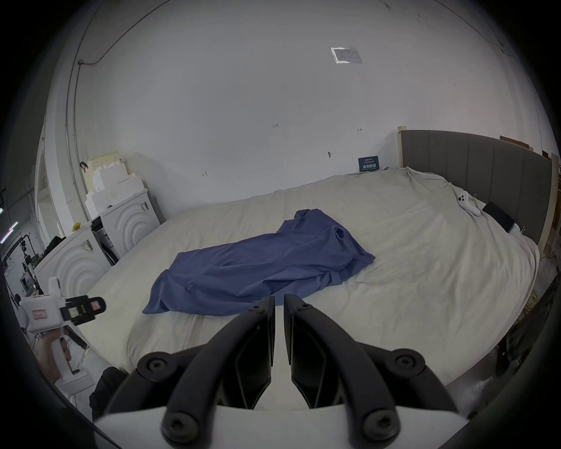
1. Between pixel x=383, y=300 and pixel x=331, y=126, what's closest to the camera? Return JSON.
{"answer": "pixel x=383, y=300"}
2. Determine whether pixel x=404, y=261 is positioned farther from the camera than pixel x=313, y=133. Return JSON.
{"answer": false}
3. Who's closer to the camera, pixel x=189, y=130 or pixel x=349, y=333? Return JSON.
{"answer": "pixel x=349, y=333"}
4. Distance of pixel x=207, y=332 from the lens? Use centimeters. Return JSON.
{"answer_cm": 29}
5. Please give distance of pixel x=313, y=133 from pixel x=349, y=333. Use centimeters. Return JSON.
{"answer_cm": 118}
